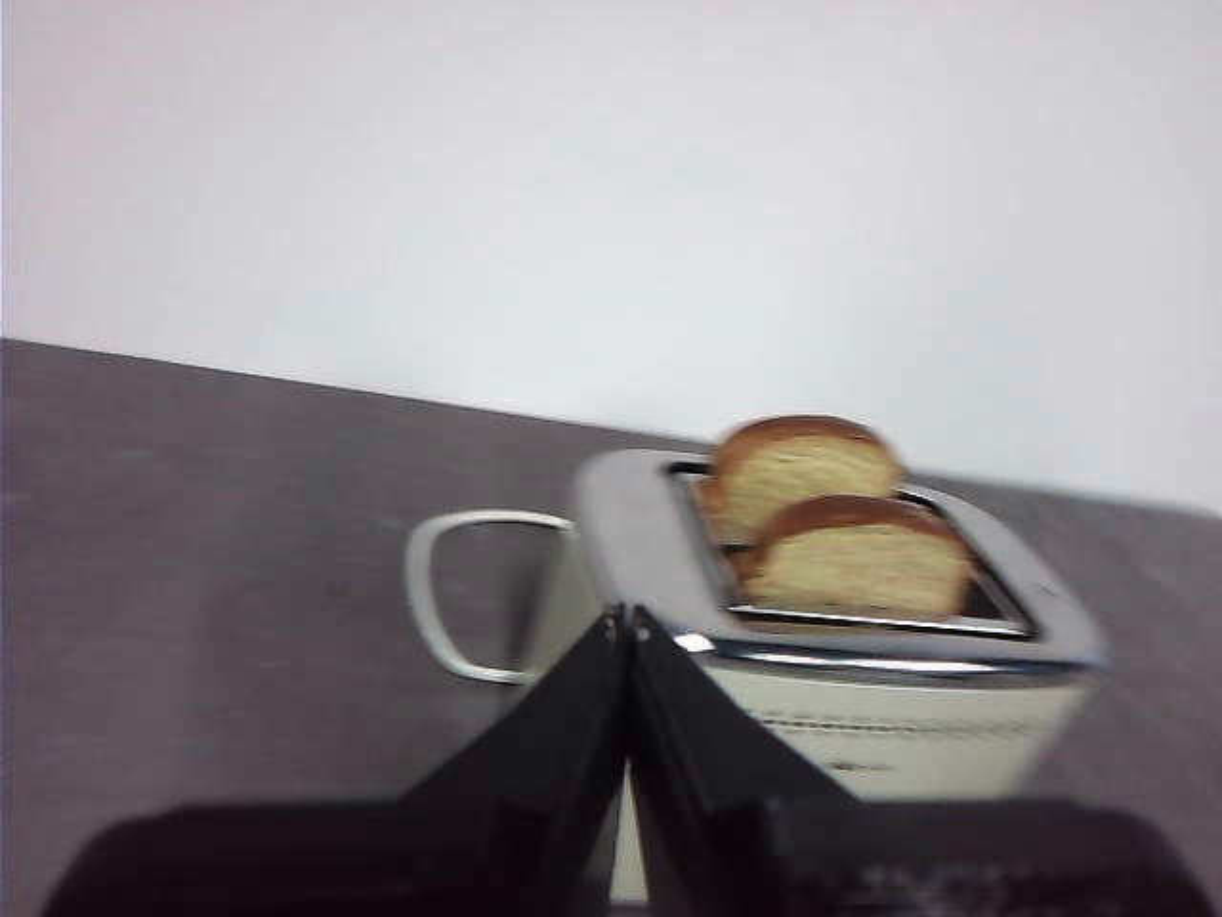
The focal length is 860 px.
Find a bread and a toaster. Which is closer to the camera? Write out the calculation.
Bread: at (778, 463), depth ≈ 42.0 cm
Toaster: at (905, 707), depth ≈ 36.7 cm
Compare the depths: 36.7 < 42.0
Answer: toaster
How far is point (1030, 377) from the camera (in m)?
0.903
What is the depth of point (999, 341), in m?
0.872
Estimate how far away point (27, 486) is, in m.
0.576
